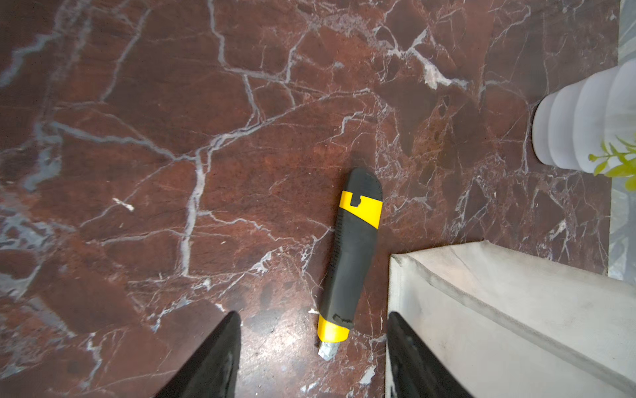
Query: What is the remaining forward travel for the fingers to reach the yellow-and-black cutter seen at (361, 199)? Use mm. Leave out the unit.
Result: 102
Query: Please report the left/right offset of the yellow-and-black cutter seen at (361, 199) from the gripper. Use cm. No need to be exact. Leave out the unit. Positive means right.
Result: 4
